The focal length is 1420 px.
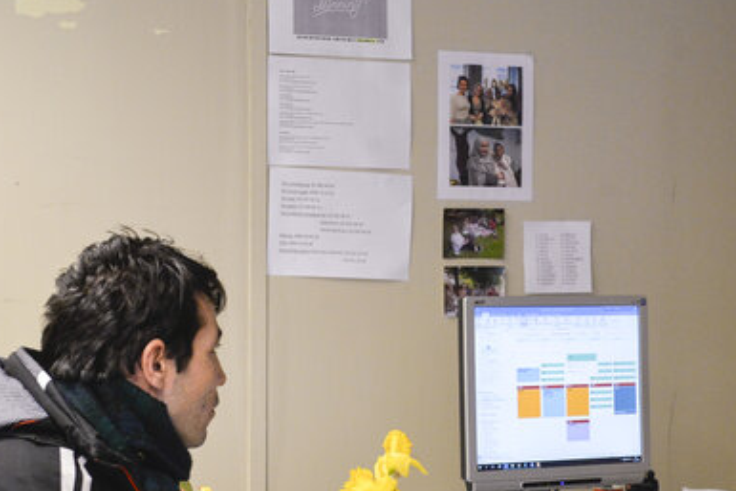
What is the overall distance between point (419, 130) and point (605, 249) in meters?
0.57

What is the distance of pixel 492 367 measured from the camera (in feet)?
8.56

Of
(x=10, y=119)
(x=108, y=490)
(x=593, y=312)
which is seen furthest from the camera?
(x=10, y=119)

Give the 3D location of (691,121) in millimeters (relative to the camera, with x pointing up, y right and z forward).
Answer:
(320, 831, 3625)

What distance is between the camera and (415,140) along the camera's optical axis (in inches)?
134

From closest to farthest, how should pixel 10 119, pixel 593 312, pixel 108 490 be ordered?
pixel 108 490
pixel 593 312
pixel 10 119

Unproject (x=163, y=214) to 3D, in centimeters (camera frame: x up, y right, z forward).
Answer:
(7, -46, 326)

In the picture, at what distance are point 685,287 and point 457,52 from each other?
85cm

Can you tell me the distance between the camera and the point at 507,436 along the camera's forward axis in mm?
2607

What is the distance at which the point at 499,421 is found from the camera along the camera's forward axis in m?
2.61

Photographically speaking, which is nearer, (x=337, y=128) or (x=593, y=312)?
(x=593, y=312)

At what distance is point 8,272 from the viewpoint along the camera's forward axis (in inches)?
125

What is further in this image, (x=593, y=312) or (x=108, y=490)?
(x=593, y=312)

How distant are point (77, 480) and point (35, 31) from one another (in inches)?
67.9

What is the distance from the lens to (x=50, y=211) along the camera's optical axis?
3.19 m

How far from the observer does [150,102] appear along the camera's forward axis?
3.25 metres

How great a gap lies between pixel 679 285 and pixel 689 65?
56 centimetres

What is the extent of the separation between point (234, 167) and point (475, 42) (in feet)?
2.19

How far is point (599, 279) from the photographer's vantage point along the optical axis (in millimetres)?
3542

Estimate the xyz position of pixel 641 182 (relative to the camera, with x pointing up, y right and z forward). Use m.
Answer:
(0.16, 0.69, 3.58)

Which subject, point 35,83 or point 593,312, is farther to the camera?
point 35,83

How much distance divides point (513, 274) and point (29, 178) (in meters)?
1.16

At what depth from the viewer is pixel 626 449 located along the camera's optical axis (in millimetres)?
2695
